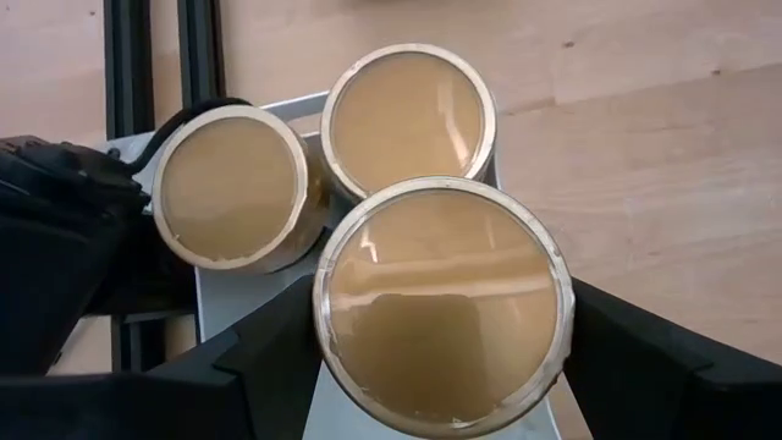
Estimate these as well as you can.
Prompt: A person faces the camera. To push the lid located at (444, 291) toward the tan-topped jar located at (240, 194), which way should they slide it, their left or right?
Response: right

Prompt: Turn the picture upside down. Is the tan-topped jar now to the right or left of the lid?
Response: right

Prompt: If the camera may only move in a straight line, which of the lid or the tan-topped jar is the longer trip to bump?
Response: the tan-topped jar

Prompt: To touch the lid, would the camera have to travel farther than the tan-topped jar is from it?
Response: no

